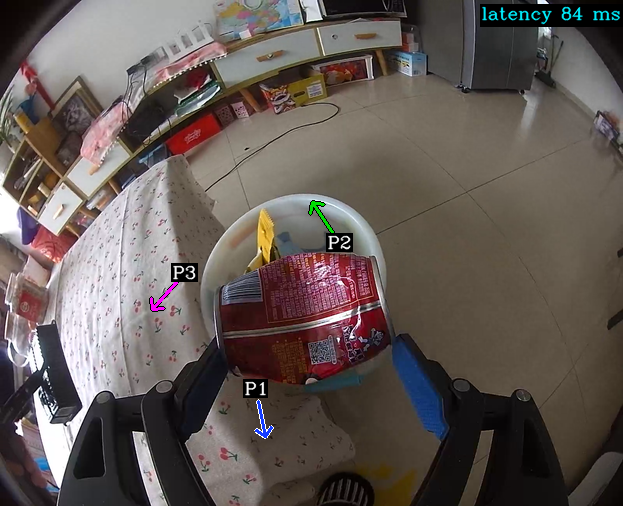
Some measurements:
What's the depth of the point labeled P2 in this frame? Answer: 9.8 inches
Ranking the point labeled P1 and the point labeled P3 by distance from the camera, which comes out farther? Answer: the point labeled P3
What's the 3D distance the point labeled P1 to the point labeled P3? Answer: 7.2 inches
